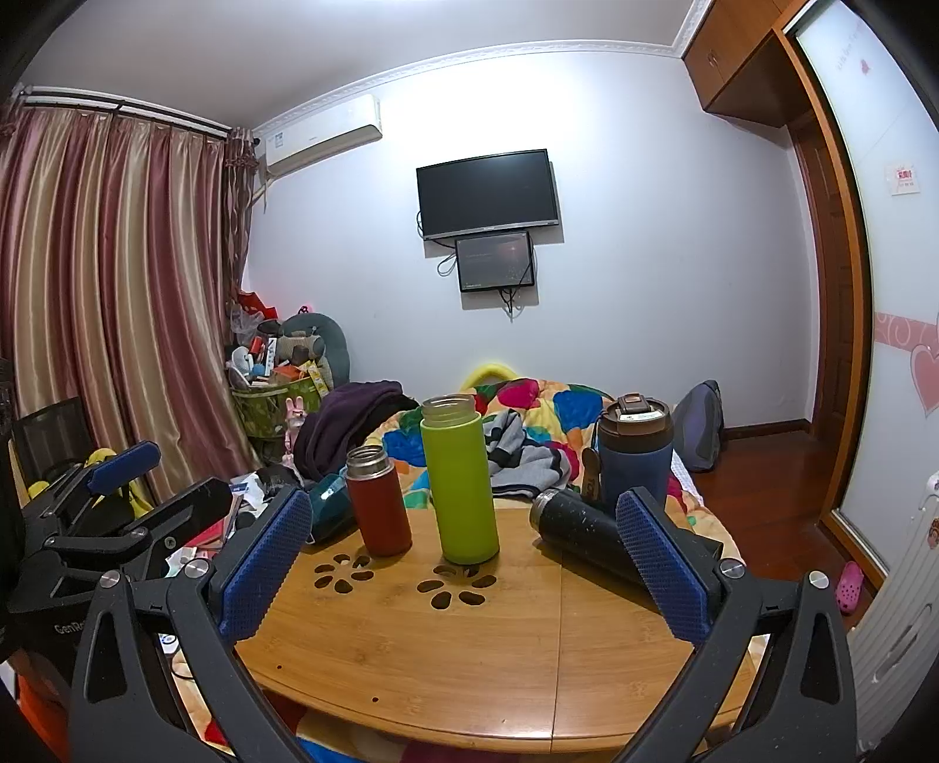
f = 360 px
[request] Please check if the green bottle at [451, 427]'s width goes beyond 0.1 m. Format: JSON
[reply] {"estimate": false}
